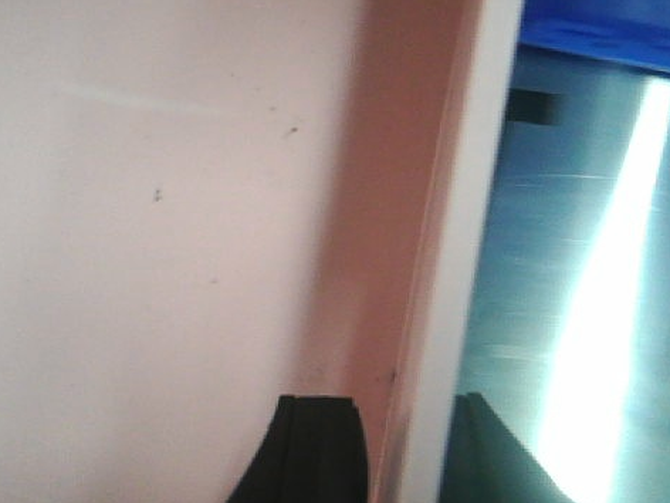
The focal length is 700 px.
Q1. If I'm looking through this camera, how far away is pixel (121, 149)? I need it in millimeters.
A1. Roughly 201 mm from the viewpoint.

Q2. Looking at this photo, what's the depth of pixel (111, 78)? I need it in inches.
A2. Close to 8.0 in.

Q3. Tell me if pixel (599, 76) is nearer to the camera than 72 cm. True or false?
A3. True

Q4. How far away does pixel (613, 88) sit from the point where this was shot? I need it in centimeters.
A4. It's about 35.5 cm away.

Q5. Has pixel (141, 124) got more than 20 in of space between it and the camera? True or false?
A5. False

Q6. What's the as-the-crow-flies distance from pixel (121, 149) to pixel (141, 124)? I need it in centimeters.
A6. Somewhere around 0.9 cm.

